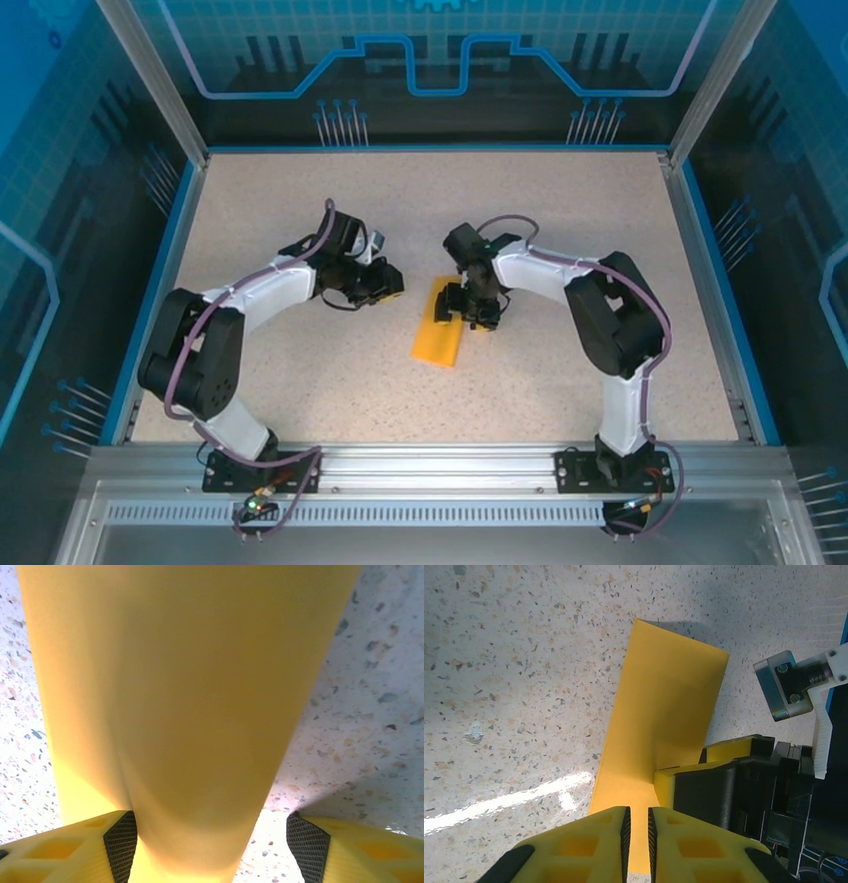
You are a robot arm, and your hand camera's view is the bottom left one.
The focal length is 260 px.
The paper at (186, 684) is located 2.0 inches from the end effector's fingertips.
